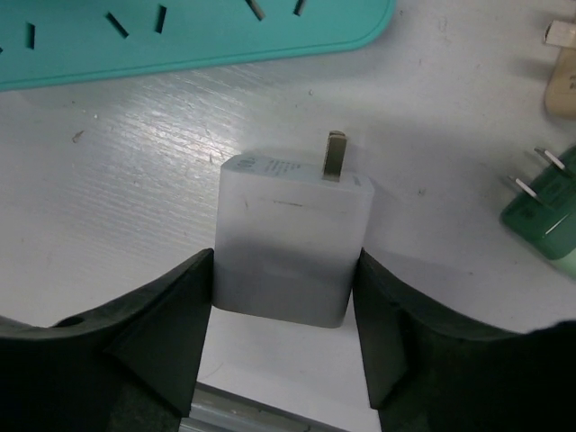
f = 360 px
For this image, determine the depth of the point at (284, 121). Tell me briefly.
Roughly 14 cm from the viewpoint.
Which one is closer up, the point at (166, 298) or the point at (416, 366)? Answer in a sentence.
That's the point at (416, 366).
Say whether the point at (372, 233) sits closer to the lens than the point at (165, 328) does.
No
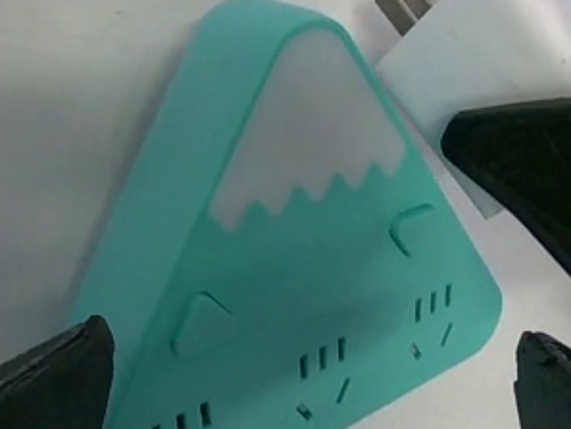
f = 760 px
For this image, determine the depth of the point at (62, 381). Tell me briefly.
Roughly 12 cm from the viewpoint.
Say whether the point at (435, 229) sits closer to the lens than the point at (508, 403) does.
Yes
